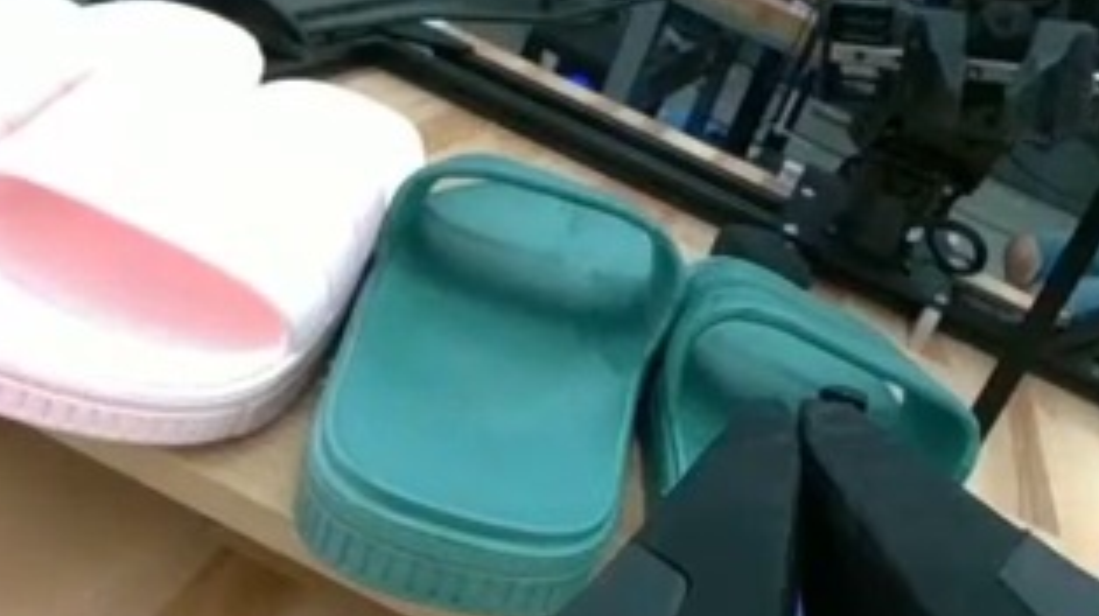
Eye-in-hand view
The estimated width of the teal slide near (x=519, y=295) is 8 centimetres.
Measured from the camera, the teal slide near (x=519, y=295) is 34 centimetres away.
In the real scene, the pink slide near (x=117, y=302) and the teal slide near (x=519, y=295) are separated by 11 centimetres, point to point.
The pink slide near (x=117, y=302) appears at a camera distance of 29 centimetres.
